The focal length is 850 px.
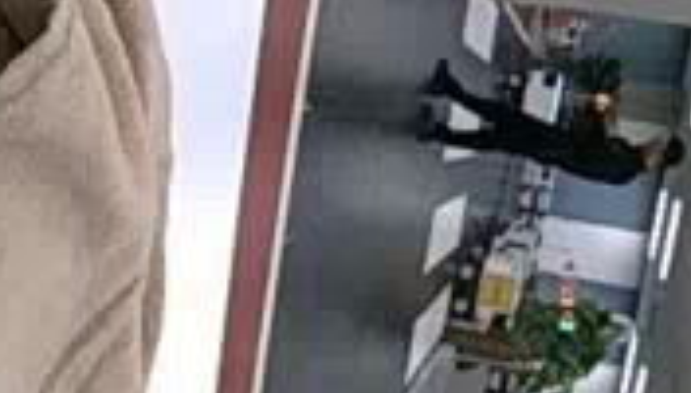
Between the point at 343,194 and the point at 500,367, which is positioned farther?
the point at 500,367

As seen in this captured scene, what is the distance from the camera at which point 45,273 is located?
330 mm

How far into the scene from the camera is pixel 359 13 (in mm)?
3822

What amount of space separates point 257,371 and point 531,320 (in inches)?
269.83

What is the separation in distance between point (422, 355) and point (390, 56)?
3616mm

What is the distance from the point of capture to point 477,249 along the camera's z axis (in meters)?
9.54

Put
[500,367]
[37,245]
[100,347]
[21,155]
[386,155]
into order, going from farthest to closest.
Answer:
[500,367] → [386,155] → [100,347] → [37,245] → [21,155]

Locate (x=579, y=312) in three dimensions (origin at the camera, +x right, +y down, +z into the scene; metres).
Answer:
(2.671, 1.321, 9.521)

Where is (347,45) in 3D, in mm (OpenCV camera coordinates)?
(16, -659, 3738)

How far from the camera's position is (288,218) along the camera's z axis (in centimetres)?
336.1

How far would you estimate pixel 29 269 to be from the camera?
31.9 cm

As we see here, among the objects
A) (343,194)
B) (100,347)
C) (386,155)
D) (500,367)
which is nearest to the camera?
(100,347)

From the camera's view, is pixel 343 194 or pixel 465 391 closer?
pixel 343 194

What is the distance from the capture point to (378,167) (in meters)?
4.66

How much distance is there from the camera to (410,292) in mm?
6345

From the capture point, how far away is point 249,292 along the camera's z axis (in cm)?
306.8

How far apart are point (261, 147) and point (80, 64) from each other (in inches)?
105.37

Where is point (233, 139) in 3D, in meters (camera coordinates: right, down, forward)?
(-0.075, -0.038, 0.585)

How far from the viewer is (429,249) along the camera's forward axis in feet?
22.37

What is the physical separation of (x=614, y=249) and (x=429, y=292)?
5358 millimetres

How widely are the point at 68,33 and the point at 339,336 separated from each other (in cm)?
428.3

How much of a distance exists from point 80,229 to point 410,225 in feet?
18.38

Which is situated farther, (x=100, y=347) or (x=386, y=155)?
(x=386, y=155)
